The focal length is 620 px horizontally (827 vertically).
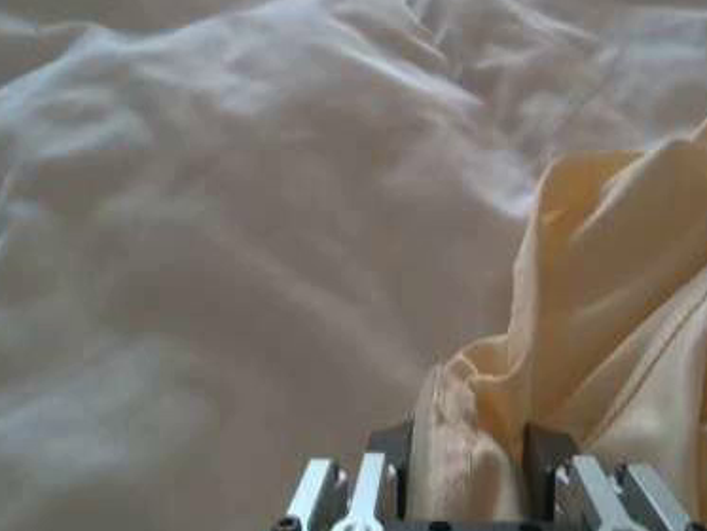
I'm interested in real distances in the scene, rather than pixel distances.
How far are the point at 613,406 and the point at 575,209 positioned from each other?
6.1cm

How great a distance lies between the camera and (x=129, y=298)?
0.27 metres

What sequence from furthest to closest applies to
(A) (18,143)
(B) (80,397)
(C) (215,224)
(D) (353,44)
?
(D) (353,44) > (A) (18,143) > (C) (215,224) > (B) (80,397)

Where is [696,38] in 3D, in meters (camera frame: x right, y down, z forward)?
(0.206, -0.102, 0.342)

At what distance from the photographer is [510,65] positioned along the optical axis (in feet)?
1.15

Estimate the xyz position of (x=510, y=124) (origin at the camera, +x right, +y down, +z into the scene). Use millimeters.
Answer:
(85, -57, 323)

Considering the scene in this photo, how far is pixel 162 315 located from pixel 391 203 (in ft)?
0.34

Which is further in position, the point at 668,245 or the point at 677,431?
the point at 668,245

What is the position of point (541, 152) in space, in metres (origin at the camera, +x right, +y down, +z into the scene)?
(0.097, -0.044, 0.306)

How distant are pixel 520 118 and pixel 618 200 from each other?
103mm

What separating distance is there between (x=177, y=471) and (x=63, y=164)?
0.457 ft

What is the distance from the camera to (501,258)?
0.875ft

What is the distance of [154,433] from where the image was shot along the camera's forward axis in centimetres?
24.0

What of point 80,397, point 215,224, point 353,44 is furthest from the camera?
point 353,44

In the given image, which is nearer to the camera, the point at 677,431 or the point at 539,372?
the point at 677,431

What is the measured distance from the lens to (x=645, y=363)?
0.695 ft

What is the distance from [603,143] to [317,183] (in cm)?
14.8

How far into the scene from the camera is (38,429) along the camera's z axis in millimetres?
244

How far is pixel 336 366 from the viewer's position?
0.820ft

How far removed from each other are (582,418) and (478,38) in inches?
8.27

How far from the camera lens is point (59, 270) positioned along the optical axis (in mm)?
280

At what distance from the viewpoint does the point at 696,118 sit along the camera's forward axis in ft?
1.01

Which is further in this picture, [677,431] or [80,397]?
[80,397]
